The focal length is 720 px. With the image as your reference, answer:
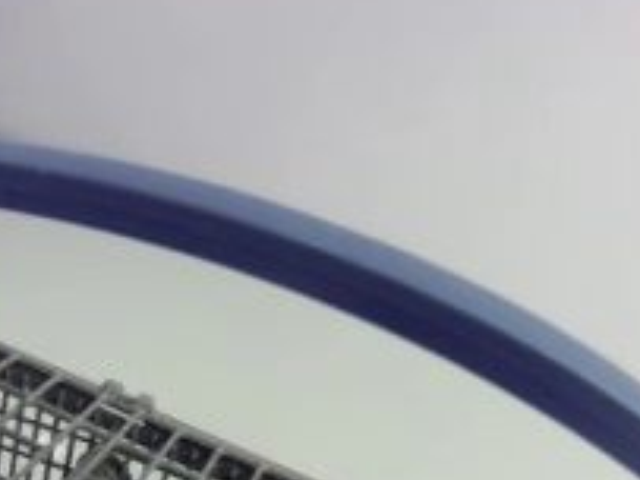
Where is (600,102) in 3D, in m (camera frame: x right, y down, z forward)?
(0.248, -0.118, 0.576)

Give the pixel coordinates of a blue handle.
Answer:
(332,247)

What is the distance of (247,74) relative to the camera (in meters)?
0.69

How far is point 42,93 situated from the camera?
79.2cm

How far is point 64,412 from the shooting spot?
8.35 inches

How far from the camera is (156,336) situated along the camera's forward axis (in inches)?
20.02

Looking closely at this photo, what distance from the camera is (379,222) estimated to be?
2.209ft

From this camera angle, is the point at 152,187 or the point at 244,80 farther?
the point at 244,80

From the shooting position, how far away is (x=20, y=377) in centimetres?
22.2

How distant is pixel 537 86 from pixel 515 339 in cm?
52.3

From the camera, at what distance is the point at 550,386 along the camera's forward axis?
11.8 centimetres

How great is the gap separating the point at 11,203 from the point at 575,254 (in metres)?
0.56

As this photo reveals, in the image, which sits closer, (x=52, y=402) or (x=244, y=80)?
(x=52, y=402)

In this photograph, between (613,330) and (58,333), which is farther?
(613,330)

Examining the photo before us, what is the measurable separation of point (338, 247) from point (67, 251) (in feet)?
1.70

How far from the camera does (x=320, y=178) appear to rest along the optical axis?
2.258 feet

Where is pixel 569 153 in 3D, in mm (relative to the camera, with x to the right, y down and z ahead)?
(221, -77, 596)

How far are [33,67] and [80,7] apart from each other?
0.10m
